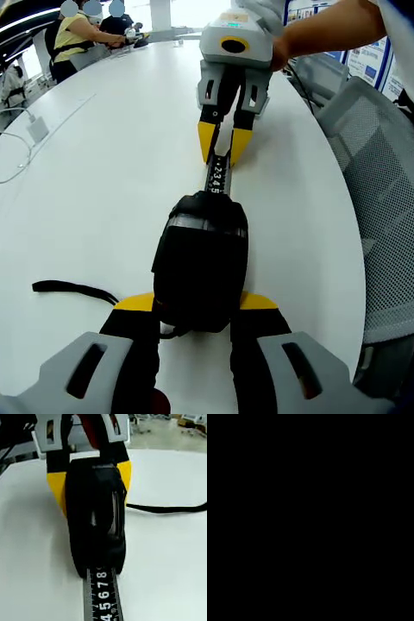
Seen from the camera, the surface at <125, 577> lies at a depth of 181 mm.
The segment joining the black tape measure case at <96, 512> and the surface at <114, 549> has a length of 33 mm.
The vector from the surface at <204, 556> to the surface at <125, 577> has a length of 86 mm.
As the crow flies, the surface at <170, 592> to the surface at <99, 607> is 64 mm.
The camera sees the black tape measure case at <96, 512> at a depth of 160 mm.
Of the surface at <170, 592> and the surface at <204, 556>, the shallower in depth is the surface at <170, 592>.
